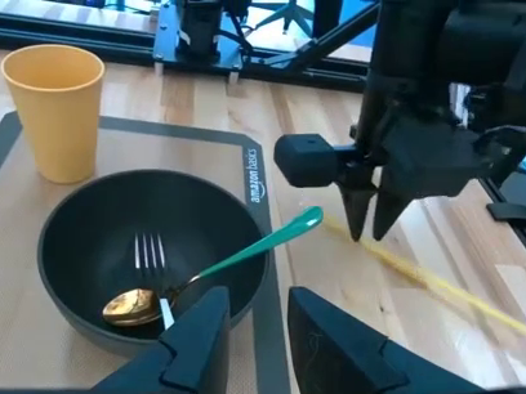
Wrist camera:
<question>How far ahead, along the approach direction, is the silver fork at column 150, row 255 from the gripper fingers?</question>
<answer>218 millimetres</answer>
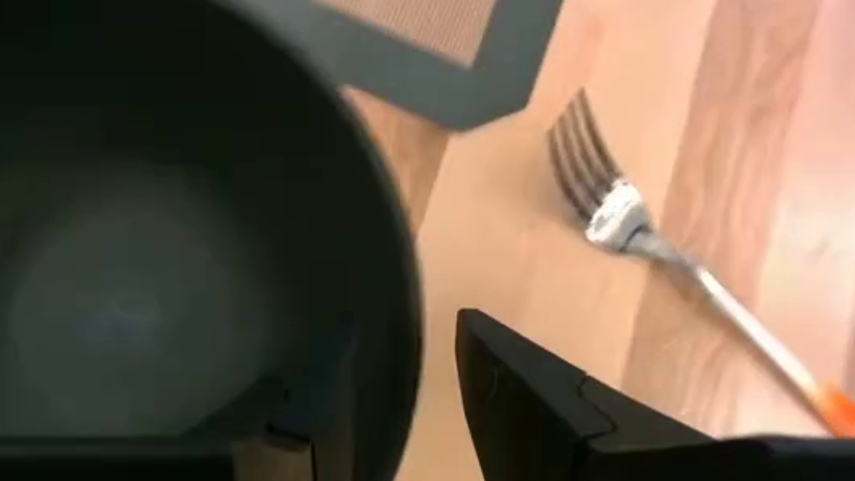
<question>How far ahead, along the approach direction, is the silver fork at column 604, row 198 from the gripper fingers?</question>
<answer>94 millimetres</answer>
